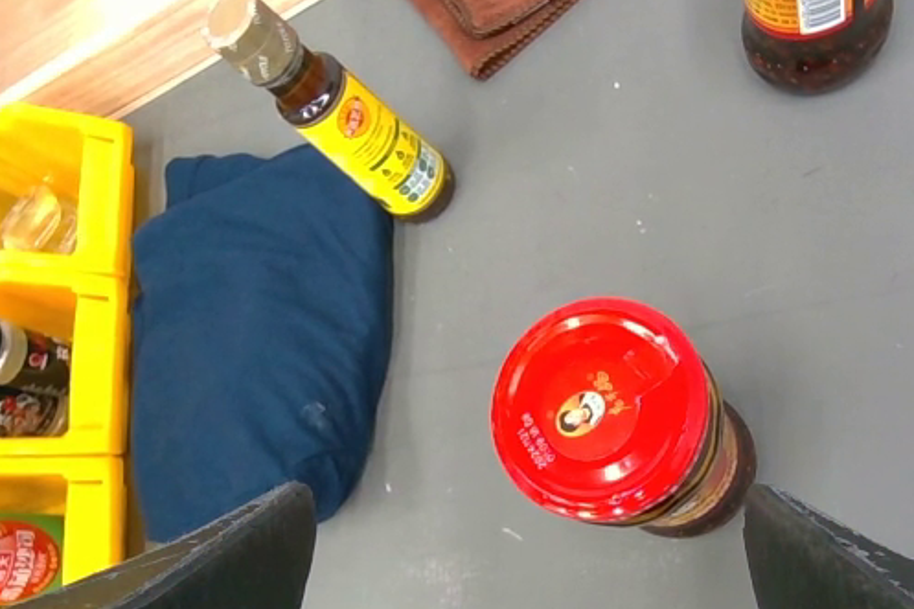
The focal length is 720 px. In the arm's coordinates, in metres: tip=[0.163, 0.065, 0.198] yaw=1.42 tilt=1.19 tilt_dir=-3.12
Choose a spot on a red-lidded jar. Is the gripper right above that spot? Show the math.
Red-lidded jar: at (616, 431)
Where the gripper would land: (617, 529)
Offset right in the image ≈ 0.003 m
Offset up in the image ≈ 0.027 m
Image right, in the arm's axes = (cos(yaw), sin(yaw)) = (cos(1.42), sin(1.42)) = (0.150, 0.989)
Image up, in the arm's axes = (-sin(yaw), cos(yaw)) = (-0.989, 0.150)
Move = offset right × image right + offset up × image up = 0.003 × (0.150, 0.989) + 0.027 × (-0.989, 0.150) = (-0.026, 0.007) m
New position = tip + move = (0.163, 0.065) + (-0.026, 0.007) = (0.137, 0.072) m
Length of the move = √((-0.026)² + 0.007²) = 0.027 m
Lined up (within 0.02 m)? 0.027 ≥ 0.02, so no
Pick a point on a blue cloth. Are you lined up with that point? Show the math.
Blue cloth: at (262, 313)
Where the gripper would land: (617, 529)
Offset right in the image ≈ -0.223 m
Offset up in the image ≈ 0.133 m
Image right, in the arm's axes = (cos(yaw), sin(yaw)) = (cos(1.42), sin(1.42)) = (0.150, 0.989)
Image up, in the arm's axes = (-sin(yaw), cos(yaw)) = (-0.989, 0.150)
Move = offset right × image right + offset up × image up = -0.223 × (0.150, 0.989) + 0.133 × (-0.989, 0.150) = (-0.165, -0.201) m
New position = tip + move = (0.163, 0.065) + (-0.165, -0.201) = (-0.002, -0.136) m
Length of the move = √((-0.165)² + (-0.201)²) = 0.260 m
Lined up (within 0.02 m)? 0.260 ≥ 0.02, so no
